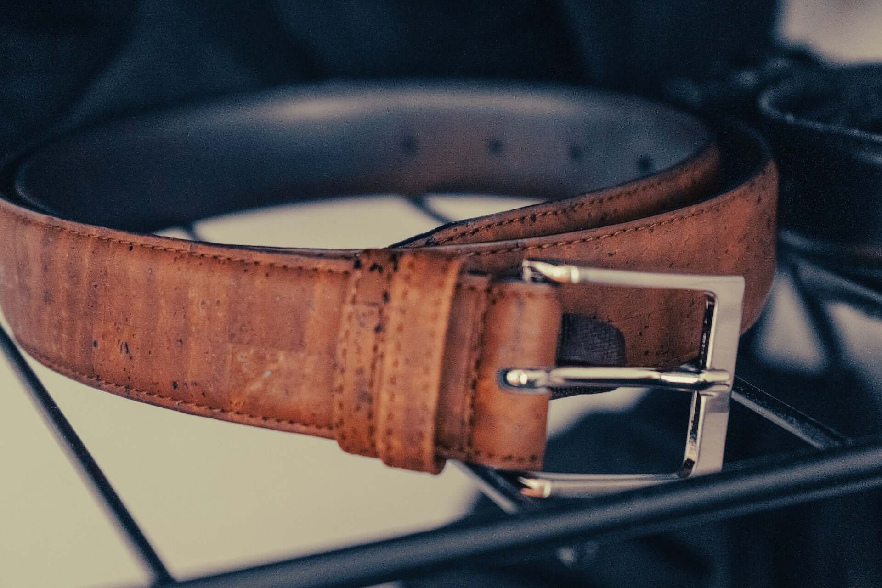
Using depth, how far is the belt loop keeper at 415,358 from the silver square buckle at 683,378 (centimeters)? 4.9 cm
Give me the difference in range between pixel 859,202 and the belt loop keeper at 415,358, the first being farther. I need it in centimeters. 8.0 cm
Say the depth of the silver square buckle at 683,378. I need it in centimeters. 21.7 cm
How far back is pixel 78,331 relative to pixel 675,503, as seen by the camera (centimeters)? 5.7 cm
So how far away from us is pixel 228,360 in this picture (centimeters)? 23.3 cm
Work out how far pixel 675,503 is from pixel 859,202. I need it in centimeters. 13.0 cm
